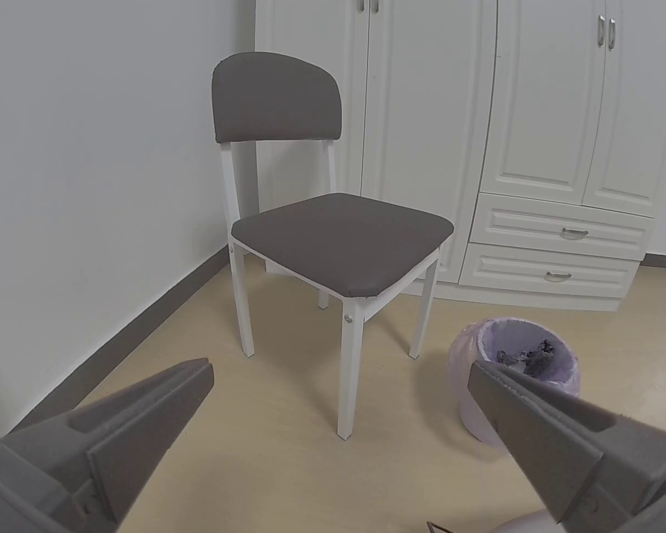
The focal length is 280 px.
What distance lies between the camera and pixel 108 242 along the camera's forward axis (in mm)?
663

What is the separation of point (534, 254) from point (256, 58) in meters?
1.085

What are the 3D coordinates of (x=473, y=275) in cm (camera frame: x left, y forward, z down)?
(-52.9, 101.1, 4.5)

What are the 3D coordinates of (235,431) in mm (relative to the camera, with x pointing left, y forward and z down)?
(227, 615, 395)

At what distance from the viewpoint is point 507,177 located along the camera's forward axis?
0.810 m

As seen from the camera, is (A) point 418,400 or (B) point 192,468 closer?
(B) point 192,468

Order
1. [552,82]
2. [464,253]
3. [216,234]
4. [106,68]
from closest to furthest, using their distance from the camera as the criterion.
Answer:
[106,68] < [552,82] < [464,253] < [216,234]

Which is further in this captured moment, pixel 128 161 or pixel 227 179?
pixel 128 161

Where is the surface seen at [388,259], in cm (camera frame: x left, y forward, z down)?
(-8.9, 45.5, -1.0)

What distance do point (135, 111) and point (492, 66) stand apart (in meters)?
1.080

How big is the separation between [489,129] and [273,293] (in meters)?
0.968

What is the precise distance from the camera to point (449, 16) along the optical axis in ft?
1.994

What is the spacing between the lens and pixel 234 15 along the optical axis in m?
0.880

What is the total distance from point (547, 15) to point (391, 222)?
84.8 centimetres

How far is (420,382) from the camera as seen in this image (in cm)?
75.5

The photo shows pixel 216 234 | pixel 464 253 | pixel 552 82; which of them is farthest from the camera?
pixel 216 234

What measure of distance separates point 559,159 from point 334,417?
3.377 feet

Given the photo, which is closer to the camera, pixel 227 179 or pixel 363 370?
pixel 227 179

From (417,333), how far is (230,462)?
0.575 meters

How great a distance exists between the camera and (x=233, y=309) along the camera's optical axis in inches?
39.92

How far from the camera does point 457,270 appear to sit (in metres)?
1.017

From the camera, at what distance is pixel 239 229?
22.63 inches

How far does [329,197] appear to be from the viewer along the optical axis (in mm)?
760
